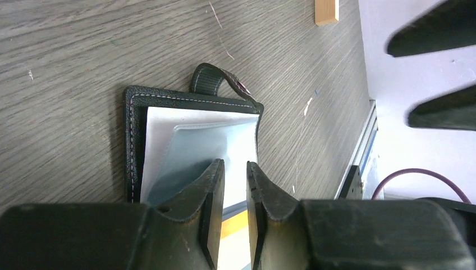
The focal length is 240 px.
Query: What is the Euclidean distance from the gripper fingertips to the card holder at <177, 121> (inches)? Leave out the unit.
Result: 1.9
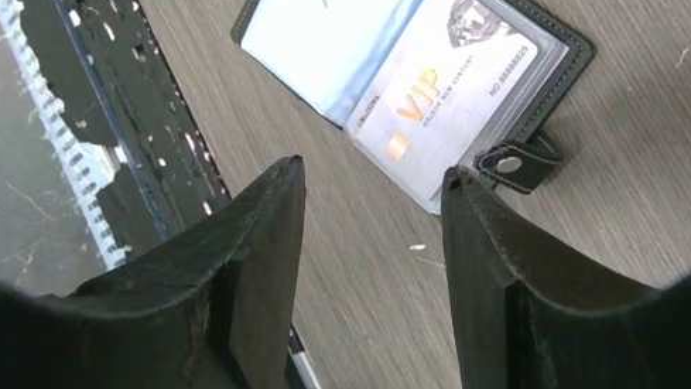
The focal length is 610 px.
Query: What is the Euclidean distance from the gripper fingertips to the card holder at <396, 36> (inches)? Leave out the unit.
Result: 5.3
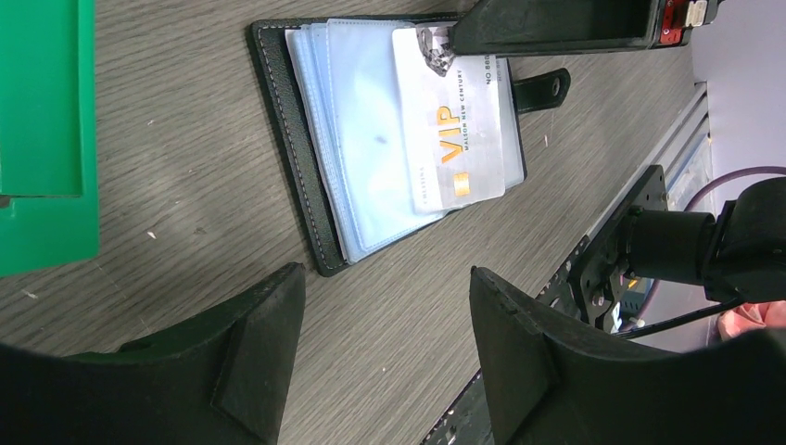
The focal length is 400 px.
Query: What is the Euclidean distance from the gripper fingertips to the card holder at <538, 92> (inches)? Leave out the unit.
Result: 6.6
